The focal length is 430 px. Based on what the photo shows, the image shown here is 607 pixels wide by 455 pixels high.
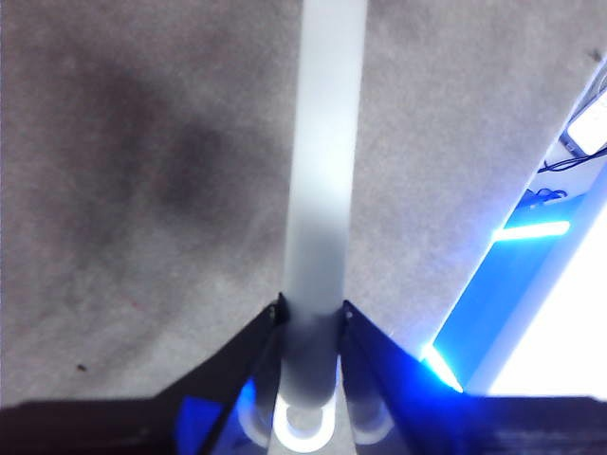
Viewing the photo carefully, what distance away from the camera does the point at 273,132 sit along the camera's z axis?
0.757 feet

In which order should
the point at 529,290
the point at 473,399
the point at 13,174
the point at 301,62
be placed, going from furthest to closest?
the point at 529,290 > the point at 13,174 > the point at 301,62 > the point at 473,399

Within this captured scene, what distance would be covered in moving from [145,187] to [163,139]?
0.027 metres

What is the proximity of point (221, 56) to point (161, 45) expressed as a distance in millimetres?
32

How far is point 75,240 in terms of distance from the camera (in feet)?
0.743

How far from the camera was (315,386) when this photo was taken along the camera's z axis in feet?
0.390

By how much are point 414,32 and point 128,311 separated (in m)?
0.213

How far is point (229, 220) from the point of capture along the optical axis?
23.0 cm

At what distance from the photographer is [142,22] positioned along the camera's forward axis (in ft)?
0.750

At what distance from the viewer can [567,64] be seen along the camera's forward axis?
0.236 meters

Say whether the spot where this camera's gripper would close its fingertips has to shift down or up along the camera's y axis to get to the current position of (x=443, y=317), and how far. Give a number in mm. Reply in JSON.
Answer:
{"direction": "down", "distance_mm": 21}

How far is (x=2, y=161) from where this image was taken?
22.6cm

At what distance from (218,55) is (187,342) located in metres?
0.154

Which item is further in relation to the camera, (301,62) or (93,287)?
(93,287)

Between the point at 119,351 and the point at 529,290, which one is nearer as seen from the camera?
the point at 119,351

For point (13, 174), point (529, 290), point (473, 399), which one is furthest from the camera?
point (529, 290)

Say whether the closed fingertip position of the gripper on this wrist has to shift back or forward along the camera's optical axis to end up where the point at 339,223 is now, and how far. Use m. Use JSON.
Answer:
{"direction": "back", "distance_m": 0.020}

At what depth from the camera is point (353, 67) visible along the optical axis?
0.358ft

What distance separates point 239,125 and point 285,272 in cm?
13.4

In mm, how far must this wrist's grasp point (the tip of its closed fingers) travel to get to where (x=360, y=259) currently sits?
104

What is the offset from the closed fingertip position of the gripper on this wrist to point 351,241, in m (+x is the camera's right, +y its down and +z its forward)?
(0.022, -0.020, 0.100)

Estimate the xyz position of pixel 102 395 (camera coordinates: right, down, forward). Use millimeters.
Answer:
(-109, 88, 227)

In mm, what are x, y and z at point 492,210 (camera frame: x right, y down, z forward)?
(99, -9, 235)

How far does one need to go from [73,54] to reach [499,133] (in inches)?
9.08

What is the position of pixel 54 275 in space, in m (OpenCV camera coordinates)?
(-0.134, 0.025, 0.226)

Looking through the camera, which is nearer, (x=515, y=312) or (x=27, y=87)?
(x=27, y=87)

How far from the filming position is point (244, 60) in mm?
230
